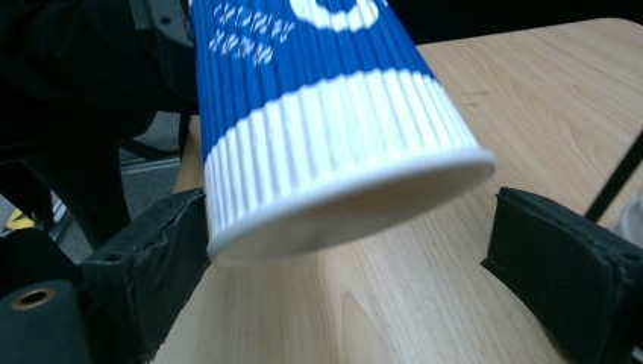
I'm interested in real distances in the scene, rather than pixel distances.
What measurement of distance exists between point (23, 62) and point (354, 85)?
12.69 inches

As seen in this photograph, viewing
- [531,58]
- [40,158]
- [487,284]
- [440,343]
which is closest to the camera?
[440,343]

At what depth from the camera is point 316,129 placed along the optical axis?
62 mm

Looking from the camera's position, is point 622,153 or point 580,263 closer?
point 580,263

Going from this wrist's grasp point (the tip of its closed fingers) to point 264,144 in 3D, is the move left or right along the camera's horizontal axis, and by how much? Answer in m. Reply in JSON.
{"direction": "left", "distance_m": 0.020}

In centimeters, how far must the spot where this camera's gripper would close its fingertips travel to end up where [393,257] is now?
11.9

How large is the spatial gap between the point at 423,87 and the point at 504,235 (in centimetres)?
4.2

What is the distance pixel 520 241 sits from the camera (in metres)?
0.08

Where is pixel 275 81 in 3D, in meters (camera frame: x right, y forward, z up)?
(-0.010, 0.069, 0.021)

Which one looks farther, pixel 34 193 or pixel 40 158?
pixel 34 193

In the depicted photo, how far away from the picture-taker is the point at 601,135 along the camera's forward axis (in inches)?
11.32

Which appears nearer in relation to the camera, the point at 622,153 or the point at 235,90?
the point at 235,90

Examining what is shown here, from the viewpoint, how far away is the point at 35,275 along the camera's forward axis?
0.821 ft

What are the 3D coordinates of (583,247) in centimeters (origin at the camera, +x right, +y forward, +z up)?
(5.1, 6.4, -1.3)

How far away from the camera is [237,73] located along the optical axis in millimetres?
73

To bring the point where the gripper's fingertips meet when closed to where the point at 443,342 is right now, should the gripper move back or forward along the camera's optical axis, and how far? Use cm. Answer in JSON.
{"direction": "forward", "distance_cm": 6.3}

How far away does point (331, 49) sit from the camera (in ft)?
0.22

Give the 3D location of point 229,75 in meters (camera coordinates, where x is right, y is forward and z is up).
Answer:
(-0.021, 0.076, 0.025)

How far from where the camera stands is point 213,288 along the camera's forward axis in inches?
8.25

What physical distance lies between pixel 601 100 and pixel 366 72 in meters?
0.38

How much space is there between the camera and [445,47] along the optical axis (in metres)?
0.45

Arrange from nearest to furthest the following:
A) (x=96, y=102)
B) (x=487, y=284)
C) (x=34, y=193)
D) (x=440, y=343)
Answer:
1. (x=440, y=343)
2. (x=487, y=284)
3. (x=96, y=102)
4. (x=34, y=193)

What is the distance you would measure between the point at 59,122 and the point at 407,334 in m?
0.36

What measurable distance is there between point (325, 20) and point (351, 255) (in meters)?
0.17

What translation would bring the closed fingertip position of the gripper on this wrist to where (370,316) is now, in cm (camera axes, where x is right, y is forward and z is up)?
(2.0, 7.6, -7.1)

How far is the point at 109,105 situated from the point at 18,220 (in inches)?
45.06

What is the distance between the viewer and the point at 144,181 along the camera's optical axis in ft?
3.67
